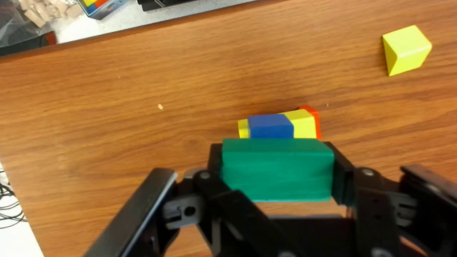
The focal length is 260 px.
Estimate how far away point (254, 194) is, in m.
0.146
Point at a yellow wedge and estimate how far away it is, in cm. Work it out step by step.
Position in the image: (407, 50)
Endpoints: (400, 29), (413, 69)
Apparent size = √((413 - 400)² + (69 - 29)²) = 42 px
Physical size ≈ 3.9 cm
Depth = focal length × physical size / apparent size = 260 × 3.9 / 42 = 24.1 cm
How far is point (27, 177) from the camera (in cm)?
29.4
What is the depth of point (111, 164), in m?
0.288
